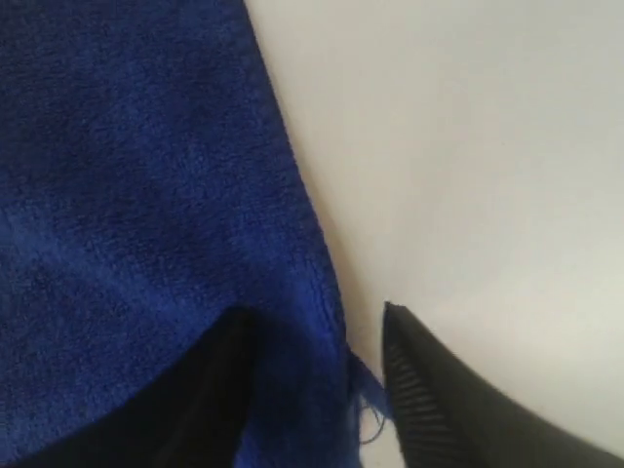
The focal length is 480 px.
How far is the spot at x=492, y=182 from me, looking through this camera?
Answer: about 14.3 cm
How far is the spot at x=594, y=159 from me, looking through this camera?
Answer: about 14.4 cm
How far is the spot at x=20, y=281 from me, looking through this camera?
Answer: about 12.2 cm
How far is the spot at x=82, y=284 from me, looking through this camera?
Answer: about 12.5 cm
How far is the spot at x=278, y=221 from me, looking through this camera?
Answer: about 13.0 cm
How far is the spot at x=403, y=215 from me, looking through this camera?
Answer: about 14.1 cm
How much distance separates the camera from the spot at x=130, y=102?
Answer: about 12.9 cm
